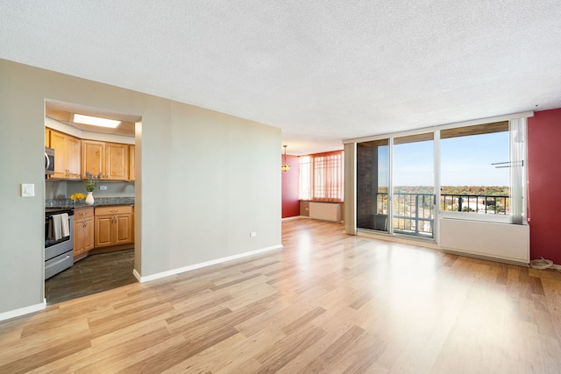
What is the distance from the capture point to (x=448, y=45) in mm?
2014

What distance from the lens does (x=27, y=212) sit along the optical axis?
2385 mm

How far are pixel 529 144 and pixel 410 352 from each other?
14.7ft

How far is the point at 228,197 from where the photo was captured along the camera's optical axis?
4.08 meters

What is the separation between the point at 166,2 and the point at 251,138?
289 cm

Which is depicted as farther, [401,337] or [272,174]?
[272,174]

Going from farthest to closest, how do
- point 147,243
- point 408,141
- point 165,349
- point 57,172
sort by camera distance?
point 408,141
point 57,172
point 147,243
point 165,349

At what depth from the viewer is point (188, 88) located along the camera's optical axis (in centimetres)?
298

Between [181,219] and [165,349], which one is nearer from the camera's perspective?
[165,349]

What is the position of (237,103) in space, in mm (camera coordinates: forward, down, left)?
(3529, -1328, 678)

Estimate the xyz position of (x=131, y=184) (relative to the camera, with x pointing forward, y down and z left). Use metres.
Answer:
(5.45, -0.06, 3.66)

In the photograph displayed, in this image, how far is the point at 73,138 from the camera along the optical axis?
440cm

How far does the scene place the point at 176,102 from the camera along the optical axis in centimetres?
342

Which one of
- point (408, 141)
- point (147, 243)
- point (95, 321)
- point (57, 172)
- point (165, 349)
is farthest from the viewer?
point (408, 141)

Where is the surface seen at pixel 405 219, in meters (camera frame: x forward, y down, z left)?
(5.66, 0.83, -3.19)

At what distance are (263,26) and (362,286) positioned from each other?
3.17 meters

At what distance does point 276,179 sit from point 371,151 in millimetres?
2959

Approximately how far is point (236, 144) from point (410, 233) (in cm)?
470

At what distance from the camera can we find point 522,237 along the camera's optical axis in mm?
3811

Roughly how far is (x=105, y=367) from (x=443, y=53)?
155 inches

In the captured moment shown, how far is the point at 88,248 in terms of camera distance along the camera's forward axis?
418 cm

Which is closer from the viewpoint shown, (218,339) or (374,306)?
(218,339)

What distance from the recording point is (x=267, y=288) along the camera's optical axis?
2.95m
